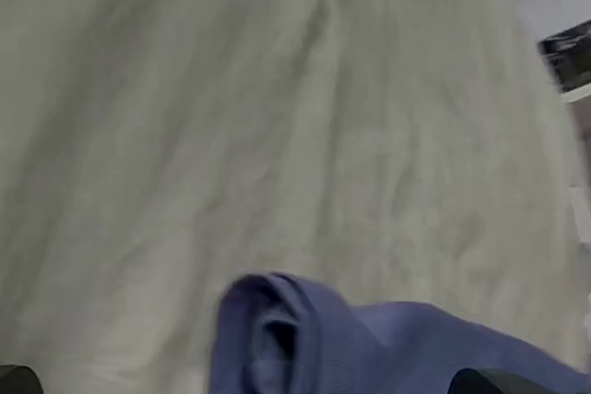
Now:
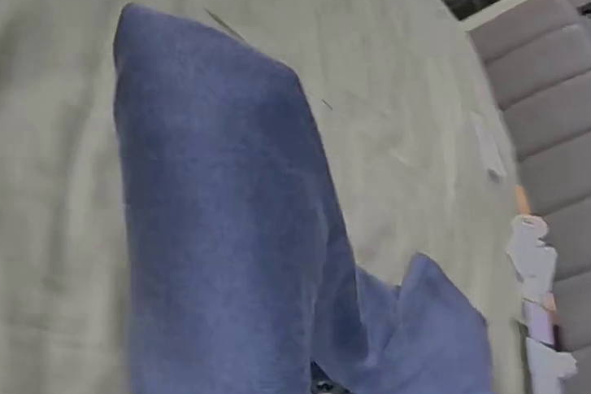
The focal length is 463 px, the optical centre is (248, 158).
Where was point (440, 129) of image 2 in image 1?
[556, 201]
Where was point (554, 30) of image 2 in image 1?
out of view
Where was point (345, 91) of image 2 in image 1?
[508, 162]
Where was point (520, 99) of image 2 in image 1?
out of view
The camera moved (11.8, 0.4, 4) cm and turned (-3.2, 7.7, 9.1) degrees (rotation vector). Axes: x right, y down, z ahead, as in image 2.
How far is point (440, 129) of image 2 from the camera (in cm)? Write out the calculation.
Same point in image 1: (556, 201)
Lens distortion: too large to triangulate
Depth ≈ 66.4 cm
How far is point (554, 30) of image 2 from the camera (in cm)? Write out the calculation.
Same point in image 1: out of view, so can't triangulate
Depth ≈ 108.0 cm
